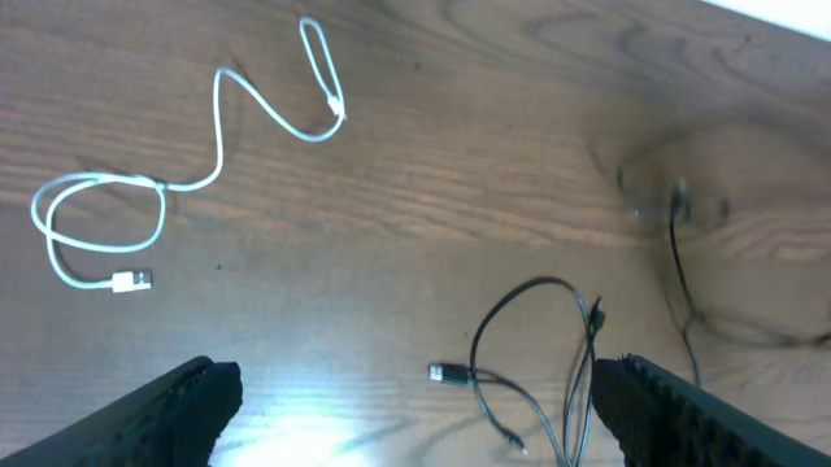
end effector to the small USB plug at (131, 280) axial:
218 mm
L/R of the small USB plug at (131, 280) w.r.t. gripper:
left
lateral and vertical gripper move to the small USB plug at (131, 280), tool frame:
234 mm to the left and 113 mm down
